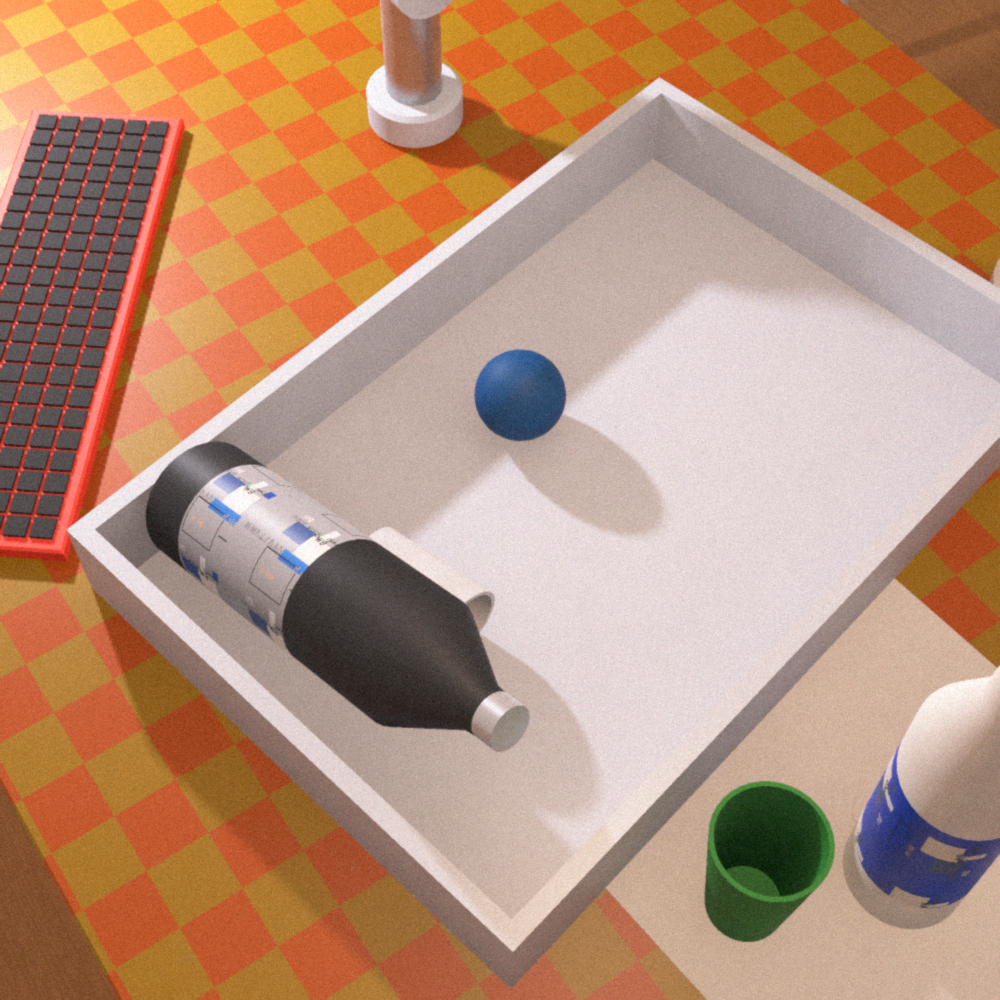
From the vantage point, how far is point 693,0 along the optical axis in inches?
55.16

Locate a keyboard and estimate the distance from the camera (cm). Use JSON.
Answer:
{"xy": [69, 305], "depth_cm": 117.7}

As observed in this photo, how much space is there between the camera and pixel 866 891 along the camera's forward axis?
36.13 inches

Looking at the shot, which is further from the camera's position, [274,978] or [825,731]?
[825,731]

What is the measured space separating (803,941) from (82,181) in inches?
32.10

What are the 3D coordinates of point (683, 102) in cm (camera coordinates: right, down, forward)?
(14.7, -31.9, 121.8)

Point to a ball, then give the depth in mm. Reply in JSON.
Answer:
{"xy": [520, 395], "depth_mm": 1071}

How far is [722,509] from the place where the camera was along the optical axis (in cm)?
109.1

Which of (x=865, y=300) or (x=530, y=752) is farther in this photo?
(x=865, y=300)

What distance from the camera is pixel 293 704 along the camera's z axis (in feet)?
3.30

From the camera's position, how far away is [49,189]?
1.24m

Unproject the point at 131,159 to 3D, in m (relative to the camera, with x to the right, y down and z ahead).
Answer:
(-0.305, -0.282, 1.260)

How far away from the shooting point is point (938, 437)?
1.13 meters

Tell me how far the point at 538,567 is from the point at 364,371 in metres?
0.20

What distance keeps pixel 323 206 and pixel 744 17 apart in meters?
0.44

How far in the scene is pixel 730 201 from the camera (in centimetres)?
124.7

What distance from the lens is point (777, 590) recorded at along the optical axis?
1055 millimetres

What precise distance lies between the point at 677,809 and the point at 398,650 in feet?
0.75

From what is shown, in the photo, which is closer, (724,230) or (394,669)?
(394,669)
